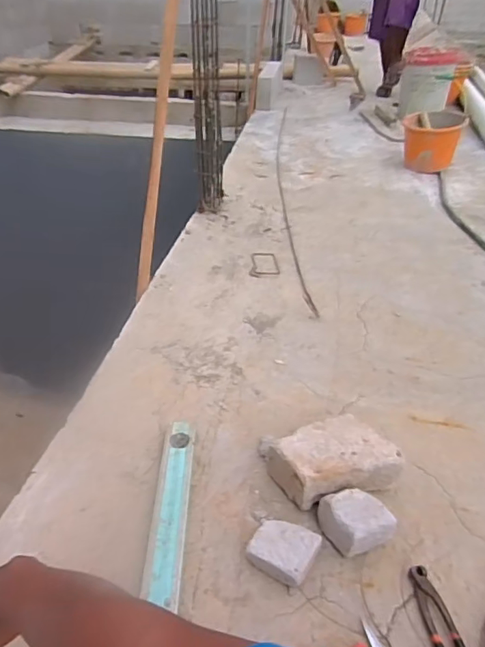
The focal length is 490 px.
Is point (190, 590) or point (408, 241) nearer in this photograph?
point (190, 590)

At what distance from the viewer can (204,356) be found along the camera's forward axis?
50.24 inches

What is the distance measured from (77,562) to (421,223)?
5.776ft

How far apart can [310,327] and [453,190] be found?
1.45 m

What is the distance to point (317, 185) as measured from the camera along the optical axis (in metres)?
2.34

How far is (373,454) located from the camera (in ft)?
2.97

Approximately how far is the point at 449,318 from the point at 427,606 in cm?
91.2

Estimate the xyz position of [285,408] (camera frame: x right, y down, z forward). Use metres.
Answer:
(0.099, 0.201, 1.142)

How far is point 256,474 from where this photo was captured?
0.97 meters

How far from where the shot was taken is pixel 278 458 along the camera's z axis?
912 mm

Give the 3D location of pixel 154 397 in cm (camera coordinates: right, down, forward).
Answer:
(-20.8, 17.5, 112.0)

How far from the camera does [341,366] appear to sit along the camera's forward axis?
127.6 centimetres

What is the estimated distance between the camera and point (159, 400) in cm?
111.7

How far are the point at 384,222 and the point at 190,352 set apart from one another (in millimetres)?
1141

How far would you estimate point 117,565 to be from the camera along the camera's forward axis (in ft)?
2.53

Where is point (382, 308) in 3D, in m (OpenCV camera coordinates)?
(0.417, -0.041, 1.510)

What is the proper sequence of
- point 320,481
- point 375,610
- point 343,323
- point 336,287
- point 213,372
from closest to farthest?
1. point 375,610
2. point 320,481
3. point 213,372
4. point 343,323
5. point 336,287

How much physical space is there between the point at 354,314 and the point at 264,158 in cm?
149.2

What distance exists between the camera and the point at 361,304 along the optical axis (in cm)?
151.8

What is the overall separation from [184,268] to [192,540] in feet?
3.28

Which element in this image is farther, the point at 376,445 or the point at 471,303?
the point at 471,303

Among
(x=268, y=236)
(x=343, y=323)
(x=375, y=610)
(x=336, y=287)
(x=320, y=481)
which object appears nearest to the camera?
(x=375, y=610)

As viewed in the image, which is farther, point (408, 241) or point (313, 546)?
point (408, 241)
